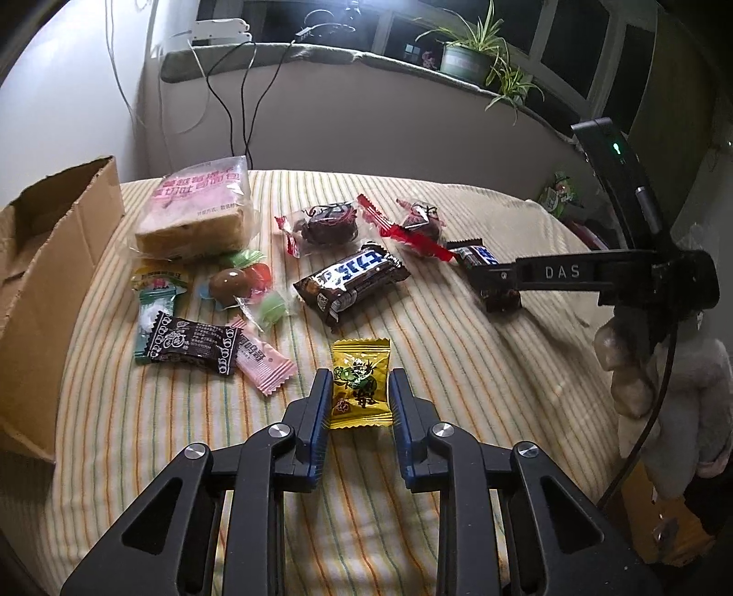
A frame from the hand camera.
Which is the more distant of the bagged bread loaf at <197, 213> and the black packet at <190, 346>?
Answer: The bagged bread loaf.
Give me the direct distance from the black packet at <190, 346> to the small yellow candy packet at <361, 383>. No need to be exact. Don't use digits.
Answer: Four inches.
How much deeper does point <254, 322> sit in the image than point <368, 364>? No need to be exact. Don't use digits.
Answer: One inch.
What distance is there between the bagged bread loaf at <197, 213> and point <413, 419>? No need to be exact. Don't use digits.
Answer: Seven inches.
